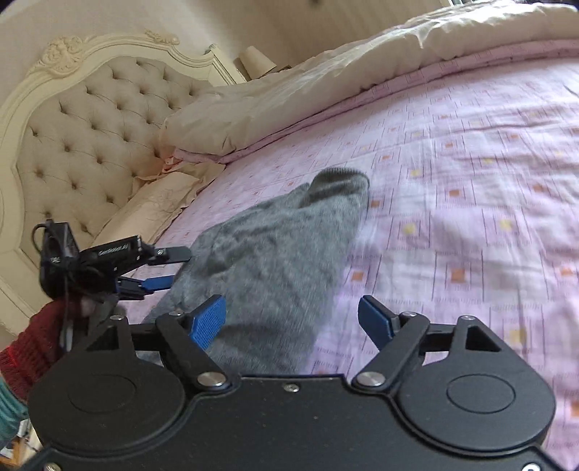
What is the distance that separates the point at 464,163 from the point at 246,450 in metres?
0.27

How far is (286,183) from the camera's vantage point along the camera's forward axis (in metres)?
0.41

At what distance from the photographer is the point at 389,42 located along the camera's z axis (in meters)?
0.43

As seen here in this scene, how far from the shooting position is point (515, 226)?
140 millimetres

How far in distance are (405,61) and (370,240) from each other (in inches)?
17.52

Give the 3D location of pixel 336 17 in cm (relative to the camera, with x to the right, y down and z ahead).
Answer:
(33.2, -166.2, 152.5)

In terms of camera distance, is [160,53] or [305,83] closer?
[305,83]

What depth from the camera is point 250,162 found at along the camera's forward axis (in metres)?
0.65

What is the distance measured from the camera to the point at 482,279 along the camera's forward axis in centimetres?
13.4

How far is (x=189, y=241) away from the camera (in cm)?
47.5

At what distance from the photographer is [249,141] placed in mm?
705

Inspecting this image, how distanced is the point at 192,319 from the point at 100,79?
130.6 cm

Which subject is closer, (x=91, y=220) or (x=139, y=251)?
(x=139, y=251)

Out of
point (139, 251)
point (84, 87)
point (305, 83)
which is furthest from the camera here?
point (84, 87)

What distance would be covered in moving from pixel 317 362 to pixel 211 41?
6.215 ft

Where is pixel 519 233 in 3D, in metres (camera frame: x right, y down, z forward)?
(0.153, -0.003, 0.134)

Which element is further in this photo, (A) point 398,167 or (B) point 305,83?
(B) point 305,83

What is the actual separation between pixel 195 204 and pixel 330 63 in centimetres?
51.5

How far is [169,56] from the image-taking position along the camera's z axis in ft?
3.63

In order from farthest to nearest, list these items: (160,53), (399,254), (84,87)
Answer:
(160,53)
(84,87)
(399,254)

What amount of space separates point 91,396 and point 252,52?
1946 millimetres

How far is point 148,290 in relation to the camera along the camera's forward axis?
0.31m

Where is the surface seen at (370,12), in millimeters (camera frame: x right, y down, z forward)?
(552, -1586, 1349)
